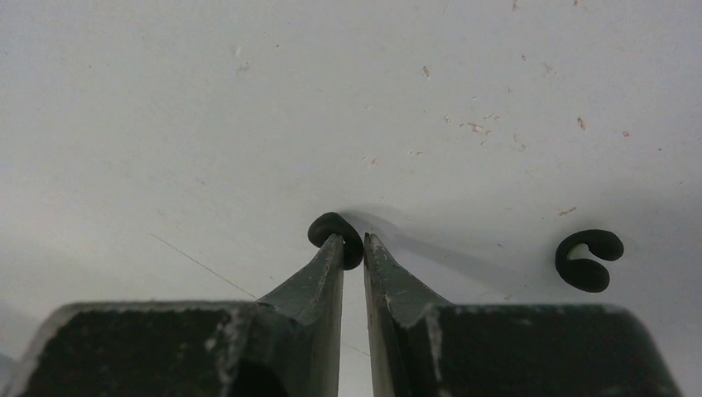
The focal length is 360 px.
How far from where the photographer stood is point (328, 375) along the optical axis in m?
0.073

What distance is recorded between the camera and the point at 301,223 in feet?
0.534

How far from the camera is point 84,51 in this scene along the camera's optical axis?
14.0cm

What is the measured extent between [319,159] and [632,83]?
119mm

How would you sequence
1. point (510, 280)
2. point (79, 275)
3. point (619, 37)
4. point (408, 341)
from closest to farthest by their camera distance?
point (408, 341)
point (619, 37)
point (510, 280)
point (79, 275)

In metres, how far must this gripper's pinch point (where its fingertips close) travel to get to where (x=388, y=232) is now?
0.020

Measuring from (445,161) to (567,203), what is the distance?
2.15 inches

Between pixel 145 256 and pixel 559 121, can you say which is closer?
pixel 559 121

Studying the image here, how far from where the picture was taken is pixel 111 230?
0.174 meters

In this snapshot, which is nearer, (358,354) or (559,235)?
(559,235)

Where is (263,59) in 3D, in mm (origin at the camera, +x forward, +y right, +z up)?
(135, -34, 54)

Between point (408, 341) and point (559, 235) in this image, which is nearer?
point (408, 341)

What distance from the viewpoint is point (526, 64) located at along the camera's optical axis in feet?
0.419

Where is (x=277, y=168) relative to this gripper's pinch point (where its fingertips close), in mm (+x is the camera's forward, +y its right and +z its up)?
(3, -32, 31)

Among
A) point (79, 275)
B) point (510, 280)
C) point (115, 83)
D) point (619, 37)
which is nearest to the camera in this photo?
point (619, 37)

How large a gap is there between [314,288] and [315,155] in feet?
0.242

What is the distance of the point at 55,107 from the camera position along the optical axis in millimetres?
151

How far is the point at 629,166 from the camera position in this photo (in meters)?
0.139

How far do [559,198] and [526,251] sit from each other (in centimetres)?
2.7

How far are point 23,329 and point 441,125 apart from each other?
26.3 centimetres

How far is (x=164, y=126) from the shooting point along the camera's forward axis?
0.150 metres

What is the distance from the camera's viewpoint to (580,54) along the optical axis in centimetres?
12.5

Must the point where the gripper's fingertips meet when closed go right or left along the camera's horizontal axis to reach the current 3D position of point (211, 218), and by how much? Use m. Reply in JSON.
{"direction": "left", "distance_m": 0.066}

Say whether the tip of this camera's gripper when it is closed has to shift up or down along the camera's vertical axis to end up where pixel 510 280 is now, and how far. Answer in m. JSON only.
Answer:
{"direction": "down", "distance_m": 0.021}

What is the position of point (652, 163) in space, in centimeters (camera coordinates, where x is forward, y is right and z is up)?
(13.8, 11.7, 1.4)

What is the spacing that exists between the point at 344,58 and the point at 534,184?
0.091 metres

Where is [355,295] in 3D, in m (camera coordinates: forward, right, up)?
(0.177, 0.001, -0.048)
